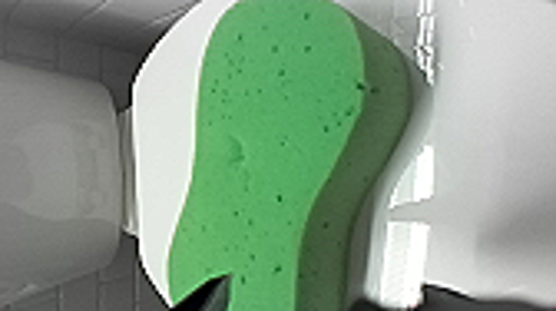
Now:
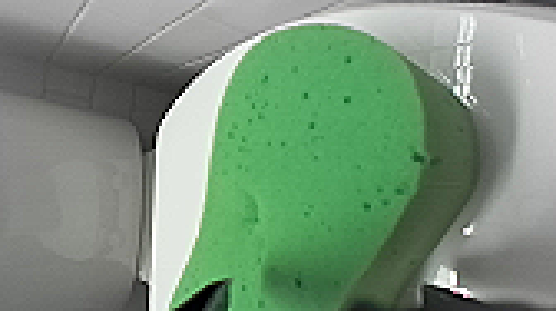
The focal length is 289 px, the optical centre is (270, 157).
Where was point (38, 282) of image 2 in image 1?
[23, 241]
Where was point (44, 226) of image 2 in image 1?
[24, 187]
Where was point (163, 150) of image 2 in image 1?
[140, 108]
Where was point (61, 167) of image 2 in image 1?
[34, 128]
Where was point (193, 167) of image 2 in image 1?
[170, 121]
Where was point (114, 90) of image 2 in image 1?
[80, 52]
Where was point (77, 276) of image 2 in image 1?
[62, 234]
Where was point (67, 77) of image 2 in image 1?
[28, 37]
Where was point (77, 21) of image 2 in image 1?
out of view
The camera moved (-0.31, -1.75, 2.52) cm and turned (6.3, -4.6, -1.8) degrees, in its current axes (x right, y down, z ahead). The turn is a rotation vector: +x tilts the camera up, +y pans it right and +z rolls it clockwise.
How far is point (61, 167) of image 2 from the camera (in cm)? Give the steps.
Same point in image 1: (34, 128)
Lens distortion: small
With the camera's turn undone = (34, 128) rotated by (-6.3, 4.6, 1.8) degrees = (72, 154)
Shift in y = 154 - 167 = -13 px
Pixels from centre = 154 - 157 = -3 px
Depth = (focal length · move down - pixels from centre · move ahead) / shift = (289 · (-1.75) - (-3) · 2.52) / (-13) = (-505.75 - (-7.56)) / (-13) = -498.19 / (-13) = 38.3 cm
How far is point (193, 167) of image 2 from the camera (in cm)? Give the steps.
Same point in image 1: (170, 121)
Lens distortion: small
With the camera's turn undone = (170, 121) rotated by (-6.3, 4.6, 1.8) degrees = (197, 151)
Shift in y = 151 - 167 = -16 px
Pixels from centre = 151 - 157 = -6 px
Depth = (focal length · move down - pixels from centre · move ahead) / shift = (289 · (-1.75) - (-6) · 2.52) / (-16) = (-505.75 - (-15.12)) / (-16) = -490.63 / (-16) = 30.7 cm
